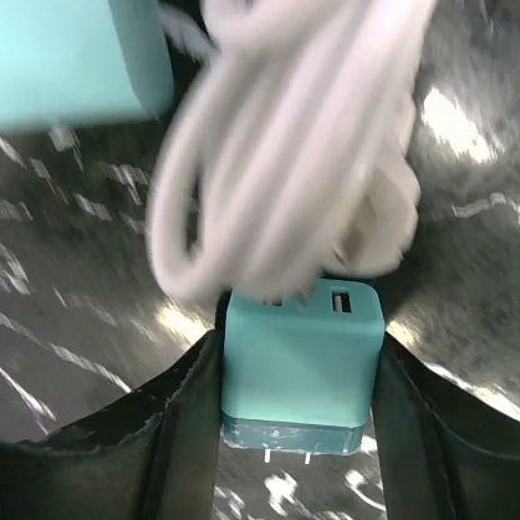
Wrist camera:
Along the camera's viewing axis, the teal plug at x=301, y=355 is 12.4 centimeters out.
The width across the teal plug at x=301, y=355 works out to 3.9 centimeters.
